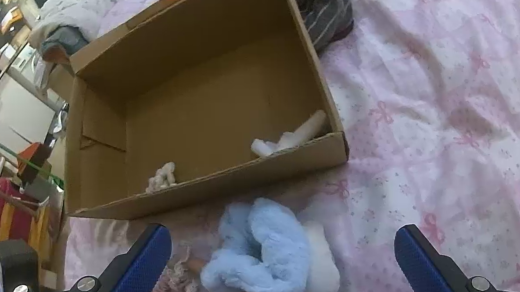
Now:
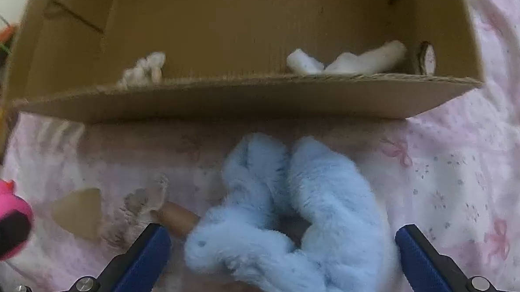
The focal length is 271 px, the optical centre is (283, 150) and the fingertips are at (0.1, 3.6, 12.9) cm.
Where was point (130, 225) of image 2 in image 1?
[171, 276]
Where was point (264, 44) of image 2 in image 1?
[237, 139]
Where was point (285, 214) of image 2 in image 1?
[255, 246]
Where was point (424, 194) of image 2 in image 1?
[359, 214]
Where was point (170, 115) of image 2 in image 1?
[184, 203]
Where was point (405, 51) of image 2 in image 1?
[325, 117]
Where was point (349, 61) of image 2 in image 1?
[288, 138]
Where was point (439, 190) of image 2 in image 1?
[370, 207]
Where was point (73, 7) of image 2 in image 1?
[98, 138]
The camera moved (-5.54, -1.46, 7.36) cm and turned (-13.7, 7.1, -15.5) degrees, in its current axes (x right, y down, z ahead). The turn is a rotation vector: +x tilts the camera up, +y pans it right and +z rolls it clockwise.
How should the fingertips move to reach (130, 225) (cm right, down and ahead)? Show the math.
Match in image 1: (171, 276)
Lens distortion: too large to triangulate
Estimated depth ≈ 14.1 cm
Right of the camera ≈ -9.3 cm
Down from the camera ≈ 4.5 cm
Offset = (right, down, depth) - fingertips = (-9.3, 4.5, 14.1) - (0.1, 3.6, 12.9) = (-9.4, 0.9, 1.2) cm
Between the fingers? no
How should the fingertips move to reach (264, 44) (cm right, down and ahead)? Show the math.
Match in image 1: (237, 139)
Lens distortion: small
Without the rotation = (237, 139) rotated by (13.7, -7.1, 15.5) degrees = (213, 54)
Parallax in x = 213 - 264 = -51 px
Pixels from centre = 213 - 283 = -70 px
Depth = (focal length × move right - pixels from centre × move ahead) / parallax = (271 × (-5.54) - (-70) × 7.36) / (-51) = (-1501.34 - (-515.2)) / (-51) = -986.14 / (-51) = 19.3 cm
Right of the camera ≈ -1.5 cm
Down from the camera ≈ -8.0 cm
Offset = (right, down, depth) - fingertips = (-1.5, -8.0, 19.3) - (0.1, 3.6, 12.9) = (-1.6, -11.6, 6.4) cm
Between the fingers? no
